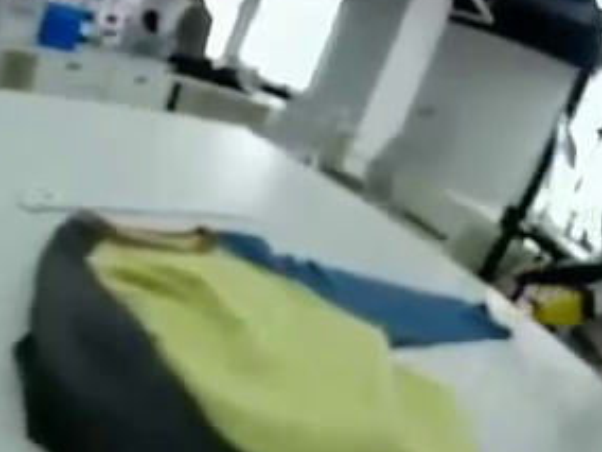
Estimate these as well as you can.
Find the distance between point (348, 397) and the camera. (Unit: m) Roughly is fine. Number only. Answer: 0.3
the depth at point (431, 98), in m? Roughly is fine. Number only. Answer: 5.0
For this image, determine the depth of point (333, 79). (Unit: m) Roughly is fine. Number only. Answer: 4.6
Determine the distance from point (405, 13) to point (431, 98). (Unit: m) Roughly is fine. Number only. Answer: 1.2
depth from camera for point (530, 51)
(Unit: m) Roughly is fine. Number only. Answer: 4.3
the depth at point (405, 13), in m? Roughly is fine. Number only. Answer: 4.1
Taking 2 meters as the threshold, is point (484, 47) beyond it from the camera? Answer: yep
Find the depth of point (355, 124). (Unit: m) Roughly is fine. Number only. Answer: 4.4
